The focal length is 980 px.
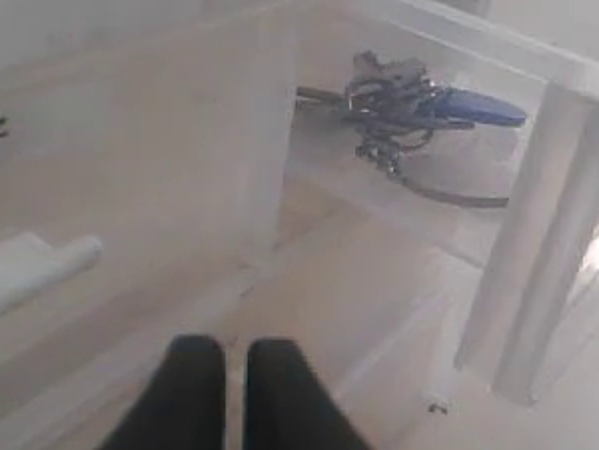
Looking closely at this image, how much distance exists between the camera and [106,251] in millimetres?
250

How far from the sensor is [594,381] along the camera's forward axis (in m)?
0.476

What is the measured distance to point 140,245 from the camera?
0.263m

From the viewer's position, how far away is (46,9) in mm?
171

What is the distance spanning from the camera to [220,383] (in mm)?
102

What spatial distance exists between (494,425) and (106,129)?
0.272 metres

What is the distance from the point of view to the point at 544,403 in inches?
18.01

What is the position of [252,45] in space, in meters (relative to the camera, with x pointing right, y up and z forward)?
(-0.013, 0.050, 0.269)

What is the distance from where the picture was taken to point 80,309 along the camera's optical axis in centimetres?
25.3

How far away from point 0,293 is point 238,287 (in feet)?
0.373

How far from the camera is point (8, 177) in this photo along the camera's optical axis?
202mm

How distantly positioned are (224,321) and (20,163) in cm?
12.4

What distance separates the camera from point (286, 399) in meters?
0.099

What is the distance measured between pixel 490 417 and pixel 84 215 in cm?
26.1

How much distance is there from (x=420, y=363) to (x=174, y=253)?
0.205m

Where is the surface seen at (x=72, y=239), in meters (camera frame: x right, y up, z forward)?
(-0.055, -0.003, 0.234)

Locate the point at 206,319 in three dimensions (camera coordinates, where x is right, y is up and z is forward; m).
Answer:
(-0.029, -0.029, 0.304)

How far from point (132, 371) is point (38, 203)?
8.0 cm
